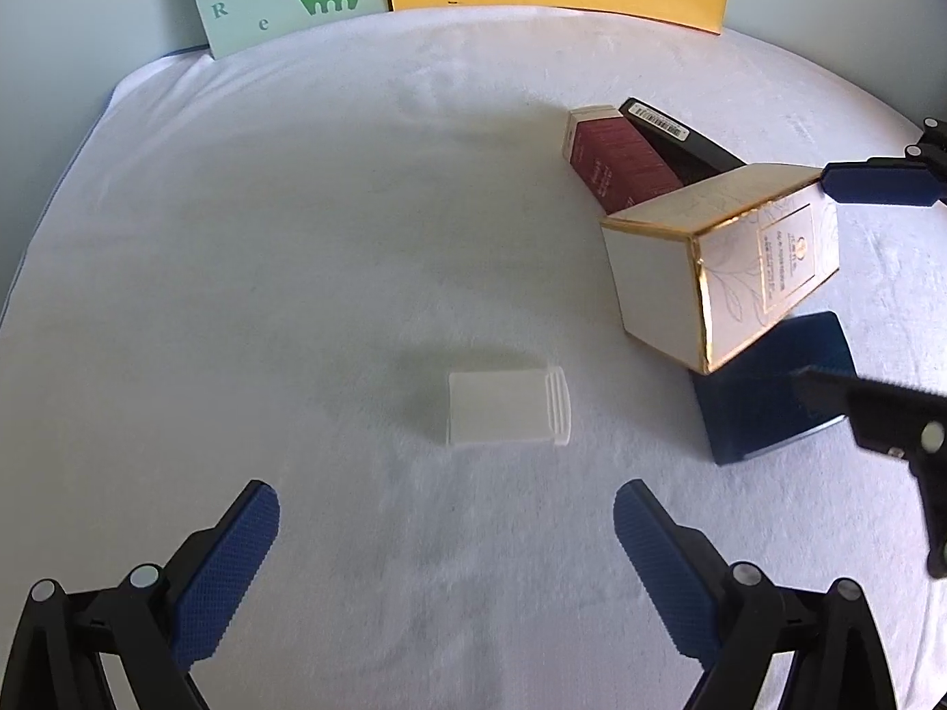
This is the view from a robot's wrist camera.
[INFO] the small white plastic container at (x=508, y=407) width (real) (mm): 26
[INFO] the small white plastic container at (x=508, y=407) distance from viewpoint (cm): 14.8
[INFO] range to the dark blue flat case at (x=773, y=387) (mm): 125
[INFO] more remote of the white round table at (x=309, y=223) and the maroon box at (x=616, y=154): white round table
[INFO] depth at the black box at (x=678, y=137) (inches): 6.2
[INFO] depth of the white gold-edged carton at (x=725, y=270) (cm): 10.2
